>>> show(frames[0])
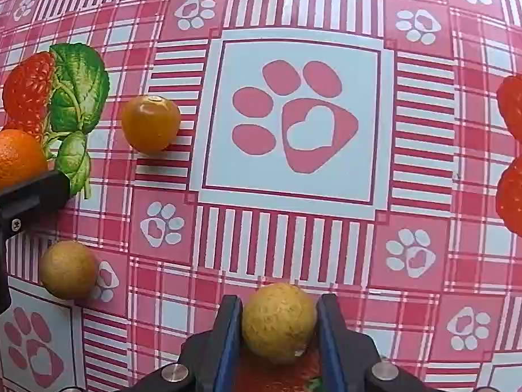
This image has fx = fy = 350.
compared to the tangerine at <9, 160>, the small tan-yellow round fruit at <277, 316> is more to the right in this shot.
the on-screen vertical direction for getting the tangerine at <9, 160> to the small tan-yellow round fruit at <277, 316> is down
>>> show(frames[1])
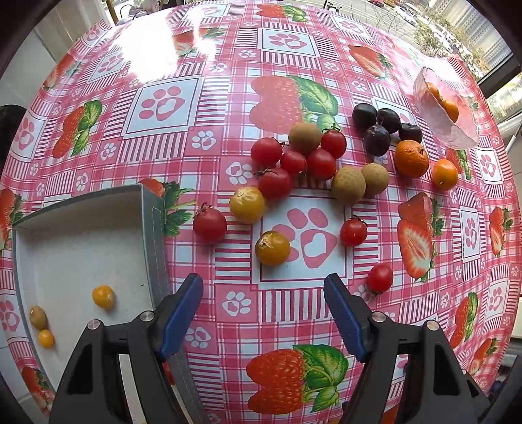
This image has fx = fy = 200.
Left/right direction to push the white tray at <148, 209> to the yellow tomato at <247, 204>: right.
